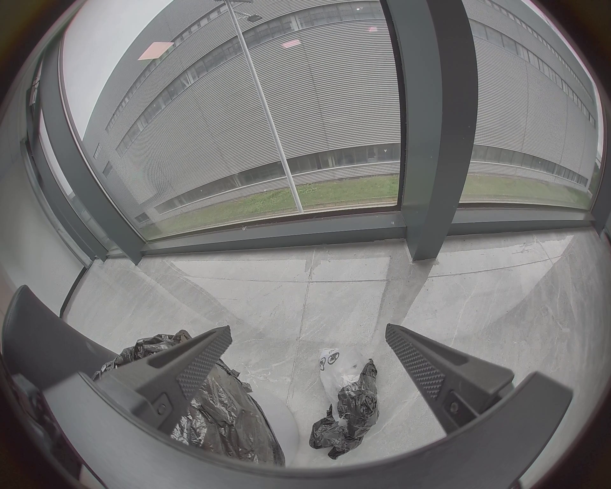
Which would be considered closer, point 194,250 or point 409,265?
point 409,265

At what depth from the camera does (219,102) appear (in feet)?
0.993

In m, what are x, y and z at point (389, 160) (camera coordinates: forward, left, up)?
(0.353, -0.211, 0.208)

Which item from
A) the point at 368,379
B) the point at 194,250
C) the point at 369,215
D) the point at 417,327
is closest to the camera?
the point at 368,379

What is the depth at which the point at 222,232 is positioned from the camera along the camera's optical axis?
0.595m

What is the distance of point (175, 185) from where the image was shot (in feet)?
1.679

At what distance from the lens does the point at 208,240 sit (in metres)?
0.592

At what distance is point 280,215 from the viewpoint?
21.09 inches

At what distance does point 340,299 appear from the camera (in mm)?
348

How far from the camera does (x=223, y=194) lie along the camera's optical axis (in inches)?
20.32

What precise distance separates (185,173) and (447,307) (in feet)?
2.713

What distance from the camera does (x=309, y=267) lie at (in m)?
0.430

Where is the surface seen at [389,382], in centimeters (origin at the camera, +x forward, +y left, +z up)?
(21.4, -14.8, -23.5)

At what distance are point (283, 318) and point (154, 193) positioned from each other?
0.749m

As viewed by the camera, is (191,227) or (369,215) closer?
(369,215)

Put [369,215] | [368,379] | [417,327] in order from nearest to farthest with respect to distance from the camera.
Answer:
[368,379]
[417,327]
[369,215]

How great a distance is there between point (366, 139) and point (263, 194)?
0.331 metres

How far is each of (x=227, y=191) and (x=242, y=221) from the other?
12.4 cm

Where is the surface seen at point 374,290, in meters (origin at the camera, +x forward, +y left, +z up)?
(0.340, -0.154, -0.100)

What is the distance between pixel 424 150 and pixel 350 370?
37.1cm

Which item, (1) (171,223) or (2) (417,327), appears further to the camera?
(1) (171,223)

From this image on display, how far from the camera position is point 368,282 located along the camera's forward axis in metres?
0.357

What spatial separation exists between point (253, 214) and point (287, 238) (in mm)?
172
